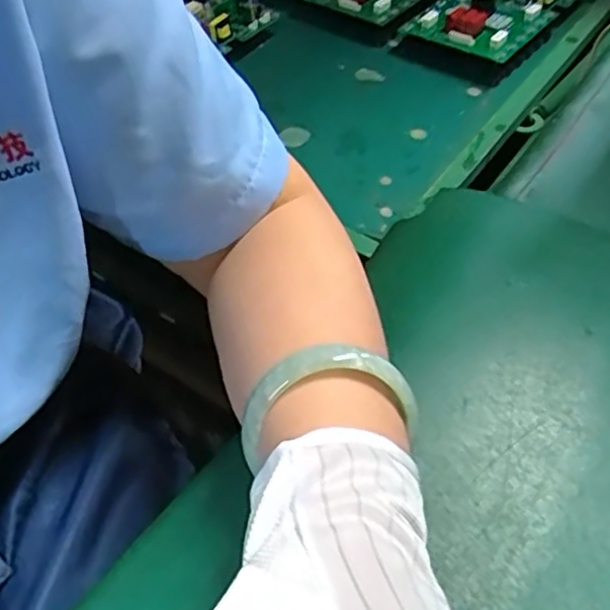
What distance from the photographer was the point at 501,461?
0.958ft

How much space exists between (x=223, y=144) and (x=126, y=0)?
72 millimetres

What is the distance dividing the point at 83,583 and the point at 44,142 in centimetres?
21.7

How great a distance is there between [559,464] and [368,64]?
1.742ft

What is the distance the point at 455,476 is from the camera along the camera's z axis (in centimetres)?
28.8

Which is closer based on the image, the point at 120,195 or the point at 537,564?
the point at 537,564

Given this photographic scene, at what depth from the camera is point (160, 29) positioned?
26.7cm

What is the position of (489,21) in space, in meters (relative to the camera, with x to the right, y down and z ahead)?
(0.192, -0.296, 0.696)

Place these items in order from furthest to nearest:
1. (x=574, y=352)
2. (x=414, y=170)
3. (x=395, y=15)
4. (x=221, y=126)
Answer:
(x=395, y=15) → (x=414, y=170) → (x=574, y=352) → (x=221, y=126)

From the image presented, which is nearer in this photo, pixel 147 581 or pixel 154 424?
pixel 147 581

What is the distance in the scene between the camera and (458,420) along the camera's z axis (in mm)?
304

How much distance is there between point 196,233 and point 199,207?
0.052ft

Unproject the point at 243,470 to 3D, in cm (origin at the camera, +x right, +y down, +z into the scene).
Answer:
(-2.7, 7.2, 28.7)

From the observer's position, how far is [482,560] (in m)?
0.265

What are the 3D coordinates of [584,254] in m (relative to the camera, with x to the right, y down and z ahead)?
(0.150, -0.027, 0.361)

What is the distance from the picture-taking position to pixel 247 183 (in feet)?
1.030

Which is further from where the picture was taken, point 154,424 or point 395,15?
point 395,15

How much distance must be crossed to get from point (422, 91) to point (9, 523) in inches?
21.76

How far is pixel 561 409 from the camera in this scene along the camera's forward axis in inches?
12.08

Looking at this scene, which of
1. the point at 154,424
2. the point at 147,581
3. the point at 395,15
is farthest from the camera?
the point at 395,15

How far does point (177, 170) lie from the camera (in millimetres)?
295

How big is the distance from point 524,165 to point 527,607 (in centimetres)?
26.4

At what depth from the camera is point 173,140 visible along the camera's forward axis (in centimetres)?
28.5
